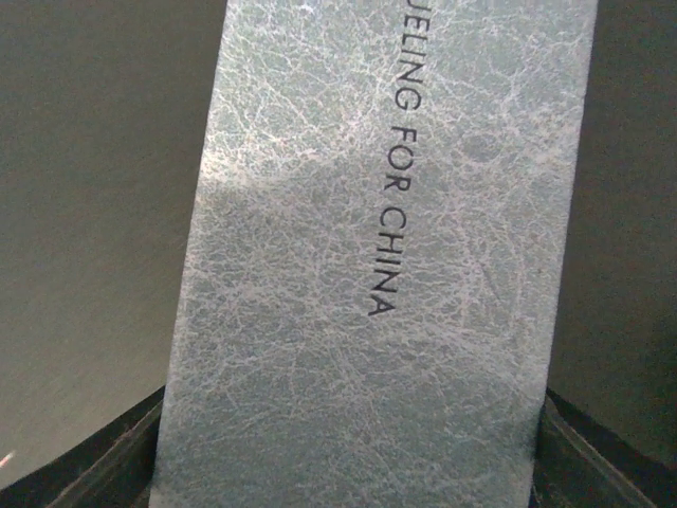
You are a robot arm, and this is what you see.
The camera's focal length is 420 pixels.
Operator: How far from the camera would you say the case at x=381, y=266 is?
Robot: 7.1 cm
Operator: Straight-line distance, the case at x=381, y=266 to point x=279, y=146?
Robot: 2.7 cm
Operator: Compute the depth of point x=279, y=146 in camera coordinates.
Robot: 7.1 cm
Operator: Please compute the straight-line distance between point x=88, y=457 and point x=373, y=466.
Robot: 4.5 cm
